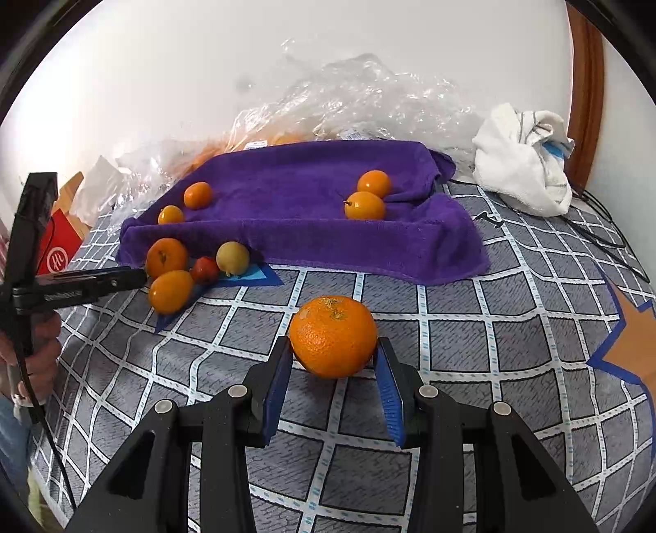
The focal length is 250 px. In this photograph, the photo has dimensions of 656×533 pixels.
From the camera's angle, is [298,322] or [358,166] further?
[358,166]

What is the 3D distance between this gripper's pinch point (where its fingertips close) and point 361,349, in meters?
0.03

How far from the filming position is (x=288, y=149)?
32.8cm

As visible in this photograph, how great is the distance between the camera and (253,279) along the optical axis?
0.19 meters

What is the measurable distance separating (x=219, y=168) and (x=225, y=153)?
0.096ft

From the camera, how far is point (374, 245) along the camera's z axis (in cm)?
16.7

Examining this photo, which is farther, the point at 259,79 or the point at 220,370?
the point at 259,79

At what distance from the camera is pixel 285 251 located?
0.19 m

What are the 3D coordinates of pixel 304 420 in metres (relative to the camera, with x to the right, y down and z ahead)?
(-0.014, 0.071, 0.112)

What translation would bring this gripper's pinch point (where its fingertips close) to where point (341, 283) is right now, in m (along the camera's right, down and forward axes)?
(0.005, -0.033, 0.048)

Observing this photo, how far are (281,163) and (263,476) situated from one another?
0.36 metres

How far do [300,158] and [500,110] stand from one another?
293 millimetres

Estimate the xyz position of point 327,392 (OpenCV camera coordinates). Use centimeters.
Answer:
(-0.3, 5.8, 12.1)

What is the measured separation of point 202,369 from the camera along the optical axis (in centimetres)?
13.5

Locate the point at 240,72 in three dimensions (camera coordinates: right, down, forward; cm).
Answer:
(-17.9, -40.0, 34.6)

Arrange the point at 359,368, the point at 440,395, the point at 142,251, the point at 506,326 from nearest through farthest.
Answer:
1. the point at 440,395
2. the point at 359,368
3. the point at 506,326
4. the point at 142,251

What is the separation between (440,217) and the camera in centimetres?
15.5

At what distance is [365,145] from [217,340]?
0.29m

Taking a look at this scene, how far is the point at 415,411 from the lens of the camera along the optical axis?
0.07m

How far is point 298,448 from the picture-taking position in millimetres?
101

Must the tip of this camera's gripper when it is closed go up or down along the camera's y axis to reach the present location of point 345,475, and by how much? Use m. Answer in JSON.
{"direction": "down", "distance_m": 0.053}

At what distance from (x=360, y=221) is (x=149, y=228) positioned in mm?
217

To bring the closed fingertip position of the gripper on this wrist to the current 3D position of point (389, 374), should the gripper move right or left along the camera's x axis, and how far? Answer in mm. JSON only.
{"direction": "right", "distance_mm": 21}

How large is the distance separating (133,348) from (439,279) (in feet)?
0.78

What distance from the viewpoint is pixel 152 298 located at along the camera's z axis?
0.16 meters

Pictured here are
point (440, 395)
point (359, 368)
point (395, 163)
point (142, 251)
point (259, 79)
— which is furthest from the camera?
point (259, 79)

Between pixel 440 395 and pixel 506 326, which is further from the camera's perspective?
pixel 506 326
